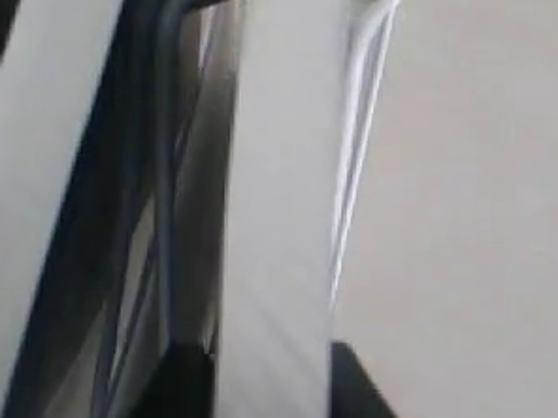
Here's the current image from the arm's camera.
The estimated depth of pixel (x=483, y=300) from the camera is 303 mm.
The camera's distance to pixel (x=485, y=0) comes out to 322 mm.
Looking through the camera, pixel (x=470, y=149) is about 312 mm away.
The camera's distance to pixel (x=472, y=272) comes out to 305 mm.
